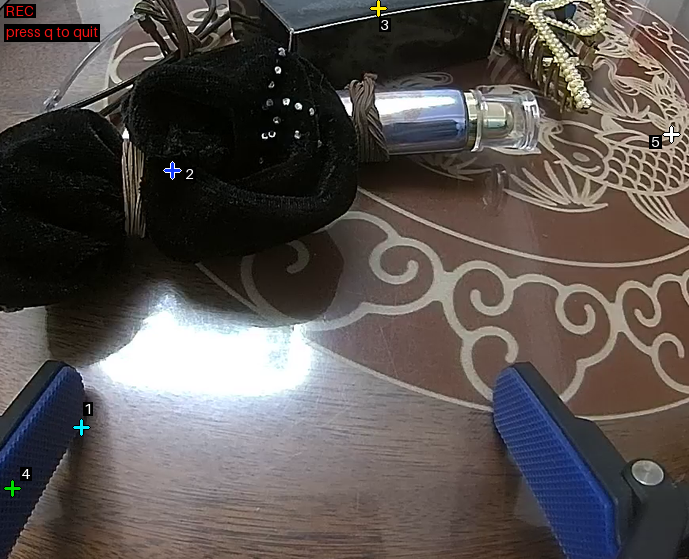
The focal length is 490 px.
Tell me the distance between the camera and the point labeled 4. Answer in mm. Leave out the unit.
68
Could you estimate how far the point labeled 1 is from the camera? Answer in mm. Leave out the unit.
108
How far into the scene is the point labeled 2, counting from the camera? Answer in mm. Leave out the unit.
106
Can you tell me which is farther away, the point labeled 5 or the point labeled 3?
point labeled 5
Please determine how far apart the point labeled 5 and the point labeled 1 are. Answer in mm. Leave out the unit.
269
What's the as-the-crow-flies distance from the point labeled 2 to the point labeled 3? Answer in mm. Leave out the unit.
102
